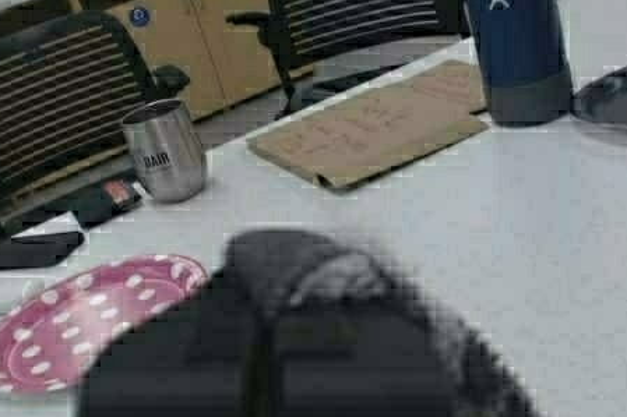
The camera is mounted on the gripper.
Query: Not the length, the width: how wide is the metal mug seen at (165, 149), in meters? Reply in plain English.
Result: The true width of the metal mug seen at (165, 149) is 0.077 meters.
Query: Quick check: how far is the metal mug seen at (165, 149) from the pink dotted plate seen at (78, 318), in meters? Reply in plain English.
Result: The straight-line distance between the metal mug seen at (165, 149) and the pink dotted plate seen at (78, 318) is 0.229 meters.
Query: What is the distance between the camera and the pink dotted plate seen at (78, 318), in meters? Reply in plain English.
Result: From where the picture was taken, the pink dotted plate seen at (78, 318) is about 0.795 meters away.
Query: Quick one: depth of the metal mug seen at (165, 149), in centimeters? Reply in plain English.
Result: From the lens, the metal mug seen at (165, 149) is about 94.9 centimeters away.
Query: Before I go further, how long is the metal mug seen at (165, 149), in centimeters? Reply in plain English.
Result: The real-world length of the metal mug seen at (165, 149) comes to approximately 11.6 centimeters.
